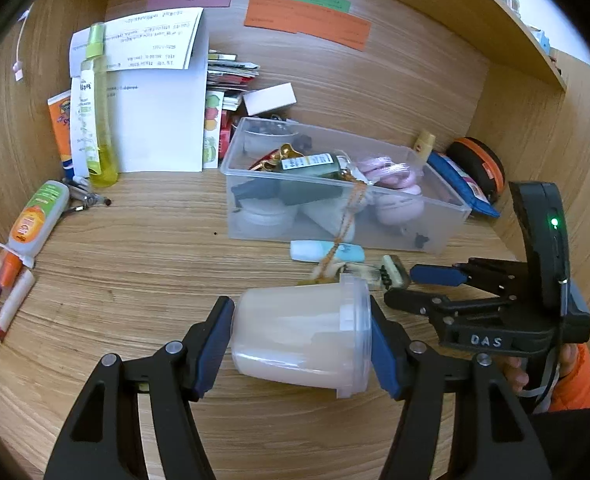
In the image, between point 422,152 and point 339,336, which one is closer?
point 339,336

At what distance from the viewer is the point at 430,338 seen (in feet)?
0.575

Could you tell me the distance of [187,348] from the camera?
0.075 metres

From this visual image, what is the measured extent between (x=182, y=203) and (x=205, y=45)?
18.1cm

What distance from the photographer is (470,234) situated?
1.089 feet

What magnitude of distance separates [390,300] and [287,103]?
28.6 cm

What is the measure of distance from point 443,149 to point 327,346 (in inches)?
21.98

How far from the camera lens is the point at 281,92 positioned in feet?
0.959

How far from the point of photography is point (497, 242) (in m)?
0.339

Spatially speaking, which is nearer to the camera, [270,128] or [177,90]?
[177,90]

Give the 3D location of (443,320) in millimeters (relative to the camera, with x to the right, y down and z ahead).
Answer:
(90, 49, 119)

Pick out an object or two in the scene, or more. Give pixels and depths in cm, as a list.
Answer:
- dark green bottle (312, 164): 18.9 cm
- folded white paper (160, 115): 23.5 cm
- translucent beige jar (301, 337): 9.9 cm
- counter (141, 260): 17.8 cm

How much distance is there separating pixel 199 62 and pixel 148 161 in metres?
0.150

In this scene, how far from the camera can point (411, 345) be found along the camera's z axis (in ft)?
0.244

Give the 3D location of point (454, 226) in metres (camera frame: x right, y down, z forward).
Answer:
(0.182, -0.016, 0.229)

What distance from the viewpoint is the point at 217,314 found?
0.321ft

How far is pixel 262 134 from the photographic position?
29.8 cm

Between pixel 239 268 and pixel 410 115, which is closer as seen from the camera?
pixel 239 268
